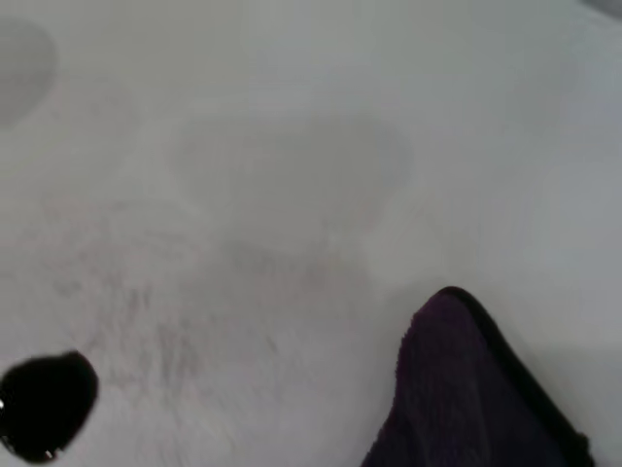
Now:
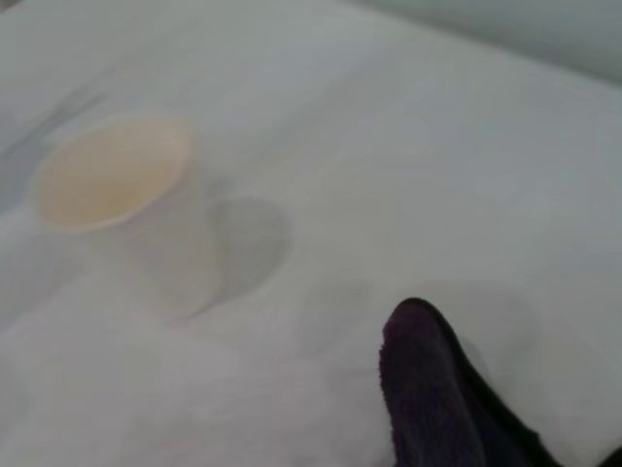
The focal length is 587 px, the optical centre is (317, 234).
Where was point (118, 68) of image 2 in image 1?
out of view
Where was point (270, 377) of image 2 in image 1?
[23, 211]
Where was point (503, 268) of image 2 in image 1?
[265, 104]
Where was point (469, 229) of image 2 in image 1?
[239, 63]
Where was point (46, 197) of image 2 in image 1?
out of view
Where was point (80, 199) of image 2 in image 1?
out of view
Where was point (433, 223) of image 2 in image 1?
[205, 56]
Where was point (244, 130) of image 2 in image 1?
out of view
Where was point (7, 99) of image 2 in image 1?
out of view
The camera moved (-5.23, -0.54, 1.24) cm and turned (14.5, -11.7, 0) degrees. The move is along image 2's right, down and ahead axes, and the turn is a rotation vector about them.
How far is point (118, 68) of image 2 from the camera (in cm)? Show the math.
Match in image 1: out of view, so can't triangulate
Depth ≈ 47.9 cm
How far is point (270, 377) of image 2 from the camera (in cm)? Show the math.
Match in image 1: (23, 211)
Lens distortion: small
With the camera's turn undone = (23, 211) rotated by (-14.5, 11.7, 0) degrees = (157, 358)
Shift in x = 157 - 270 = -113 px
Pixels from centre = 157 - 317 = -160 px
Depth = (focal length · move right - pixels from centre · move ahead) / shift = (587 · (-5.23) - (-160) · 1.24) / (-113) = (-3070.01 - (-198.4)) / (-113) = -2871.61 / (-113) = 25.4 cm
